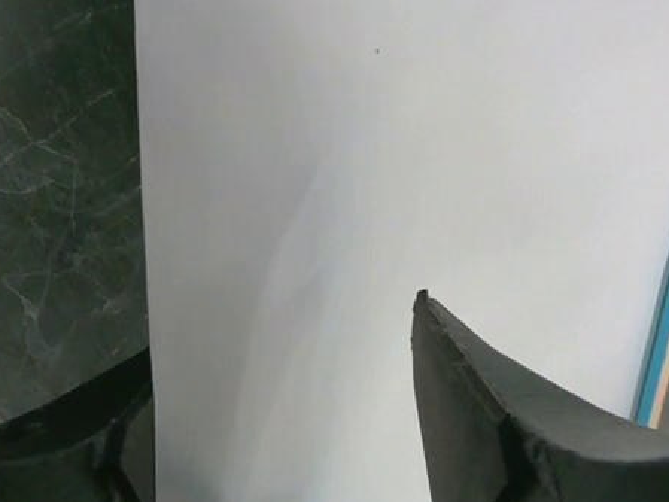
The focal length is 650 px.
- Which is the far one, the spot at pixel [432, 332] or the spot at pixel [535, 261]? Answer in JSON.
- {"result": "spot at pixel [535, 261]"}
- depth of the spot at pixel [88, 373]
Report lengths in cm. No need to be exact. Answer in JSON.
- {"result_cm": 18}
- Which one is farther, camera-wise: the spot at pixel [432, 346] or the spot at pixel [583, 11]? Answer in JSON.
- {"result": "spot at pixel [583, 11]"}
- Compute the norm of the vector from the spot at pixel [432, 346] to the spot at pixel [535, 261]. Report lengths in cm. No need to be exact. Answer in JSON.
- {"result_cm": 20}
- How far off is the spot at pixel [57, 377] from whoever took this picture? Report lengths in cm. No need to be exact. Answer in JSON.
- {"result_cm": 18}
